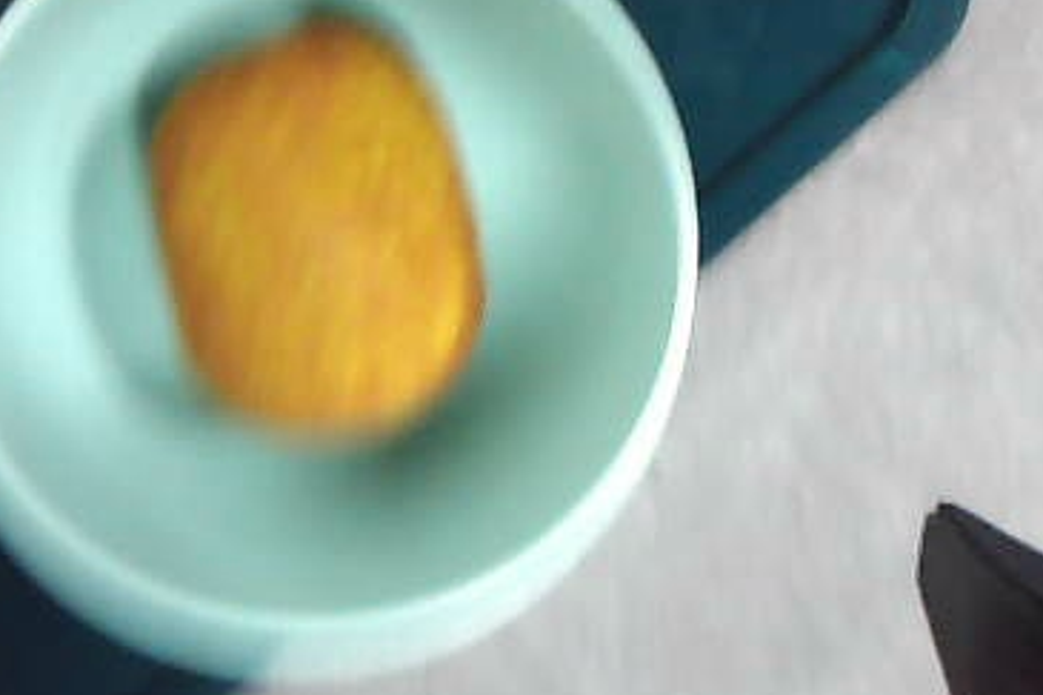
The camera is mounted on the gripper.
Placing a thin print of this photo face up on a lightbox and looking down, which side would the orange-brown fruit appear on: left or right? left
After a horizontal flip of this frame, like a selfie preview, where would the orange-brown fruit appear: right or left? right
